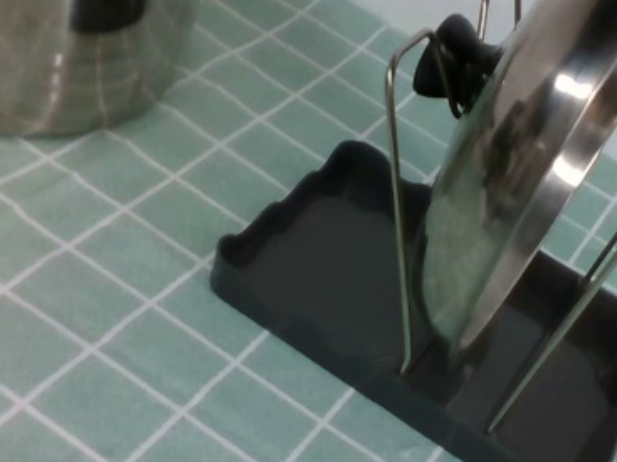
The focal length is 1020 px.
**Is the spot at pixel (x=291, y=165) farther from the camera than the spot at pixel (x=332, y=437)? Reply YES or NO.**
YES

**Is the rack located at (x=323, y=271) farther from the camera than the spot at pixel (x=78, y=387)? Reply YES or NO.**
YES

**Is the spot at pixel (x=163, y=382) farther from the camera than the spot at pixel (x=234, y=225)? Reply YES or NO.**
NO

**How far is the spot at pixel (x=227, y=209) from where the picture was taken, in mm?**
526

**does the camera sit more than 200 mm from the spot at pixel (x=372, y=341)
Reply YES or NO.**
YES

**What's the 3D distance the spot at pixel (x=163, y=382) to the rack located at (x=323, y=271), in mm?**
112

